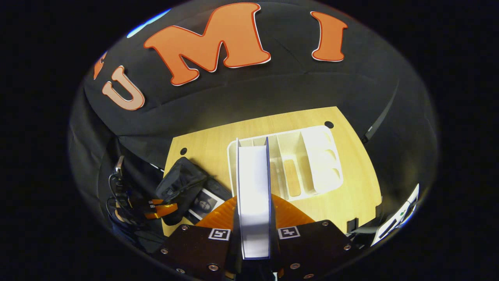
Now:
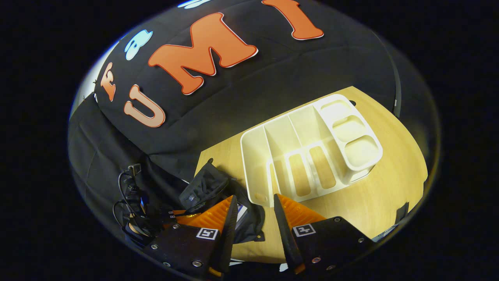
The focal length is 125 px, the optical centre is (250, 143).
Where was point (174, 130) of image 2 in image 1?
[150, 115]
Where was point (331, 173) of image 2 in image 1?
[298, 184]
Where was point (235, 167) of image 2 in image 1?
[210, 163]
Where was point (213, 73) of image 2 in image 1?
[213, 70]
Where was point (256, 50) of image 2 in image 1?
[269, 58]
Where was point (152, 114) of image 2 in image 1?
[130, 98]
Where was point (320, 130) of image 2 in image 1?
[297, 147]
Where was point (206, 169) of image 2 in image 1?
[182, 164]
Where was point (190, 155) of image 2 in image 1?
[161, 140]
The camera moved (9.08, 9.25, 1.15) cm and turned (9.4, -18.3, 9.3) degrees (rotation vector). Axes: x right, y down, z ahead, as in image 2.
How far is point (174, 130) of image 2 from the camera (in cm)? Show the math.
Match in image 1: (150, 115)
Lens distortion: too large to triangulate
Depth ≈ 62.3 cm
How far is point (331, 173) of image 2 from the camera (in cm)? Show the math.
Match in image 1: (298, 184)
Lens distortion: too large to triangulate
Depth ≈ 32.1 cm
